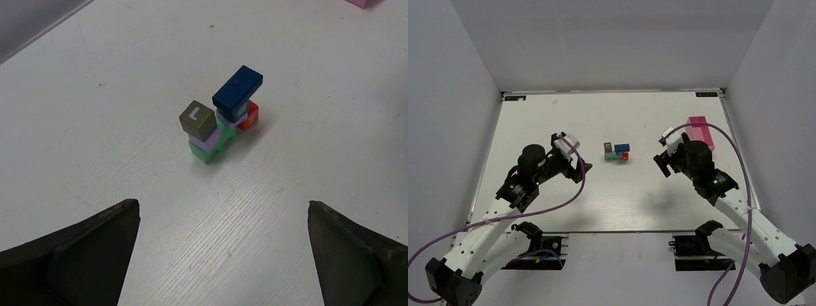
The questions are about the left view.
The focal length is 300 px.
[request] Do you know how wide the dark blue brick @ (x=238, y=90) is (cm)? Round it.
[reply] About 3cm
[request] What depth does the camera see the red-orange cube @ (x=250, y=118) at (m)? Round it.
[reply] About 0.41m
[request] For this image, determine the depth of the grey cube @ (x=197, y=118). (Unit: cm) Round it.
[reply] About 33cm
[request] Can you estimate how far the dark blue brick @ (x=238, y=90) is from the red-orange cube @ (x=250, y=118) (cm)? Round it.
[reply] About 7cm
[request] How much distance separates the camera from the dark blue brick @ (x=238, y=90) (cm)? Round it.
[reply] About 35cm
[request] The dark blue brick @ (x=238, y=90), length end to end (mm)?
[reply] About 60mm
